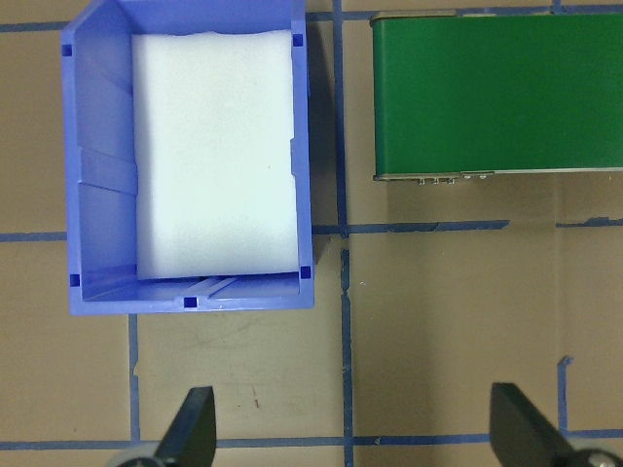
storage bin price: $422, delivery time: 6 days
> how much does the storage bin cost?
$422
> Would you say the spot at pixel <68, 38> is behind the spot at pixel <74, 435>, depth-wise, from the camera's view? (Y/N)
N
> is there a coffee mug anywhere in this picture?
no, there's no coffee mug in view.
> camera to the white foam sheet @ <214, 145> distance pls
Around 18.5 inches.
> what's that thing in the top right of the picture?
it's a green box-like object with a metallic edge.
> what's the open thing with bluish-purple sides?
a plastic bin
